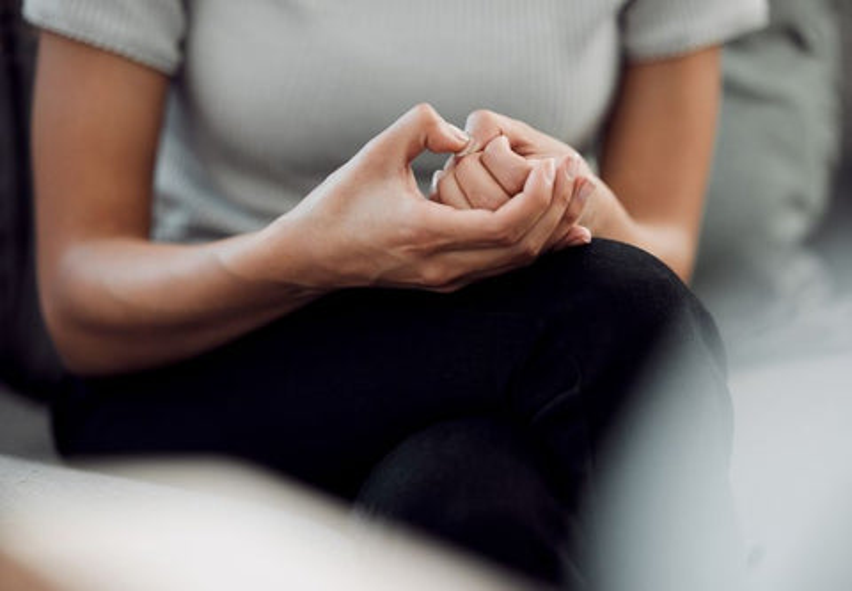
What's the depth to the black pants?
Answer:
Approx. 1.26 m
